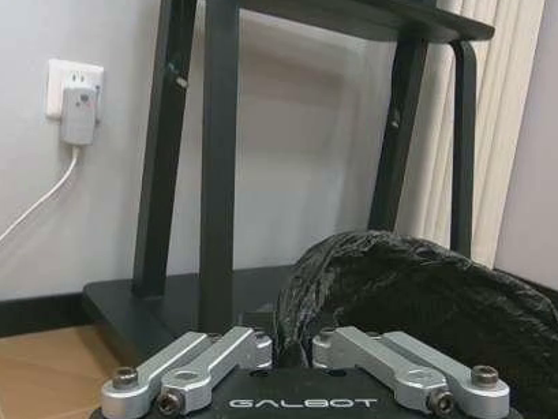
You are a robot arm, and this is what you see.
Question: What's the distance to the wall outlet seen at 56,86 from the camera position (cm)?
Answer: 77.1

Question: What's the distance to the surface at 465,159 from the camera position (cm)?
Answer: 96.7

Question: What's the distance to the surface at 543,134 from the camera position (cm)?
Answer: 133.4

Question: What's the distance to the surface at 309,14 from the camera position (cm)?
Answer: 87.2

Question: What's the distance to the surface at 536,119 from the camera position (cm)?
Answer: 134.2

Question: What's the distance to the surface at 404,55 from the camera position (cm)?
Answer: 105.7

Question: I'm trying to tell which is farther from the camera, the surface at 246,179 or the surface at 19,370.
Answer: surface at 246,179

